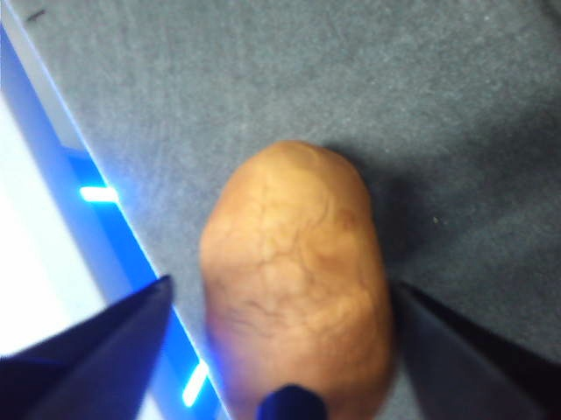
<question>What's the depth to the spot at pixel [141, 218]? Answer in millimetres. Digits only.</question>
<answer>159</answer>
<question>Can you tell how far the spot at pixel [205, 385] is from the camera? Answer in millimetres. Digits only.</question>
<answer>168</answer>
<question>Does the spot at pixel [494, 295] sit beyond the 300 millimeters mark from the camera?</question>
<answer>nope</answer>
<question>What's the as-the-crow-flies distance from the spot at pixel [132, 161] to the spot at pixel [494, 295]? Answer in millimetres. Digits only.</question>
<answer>146</answer>
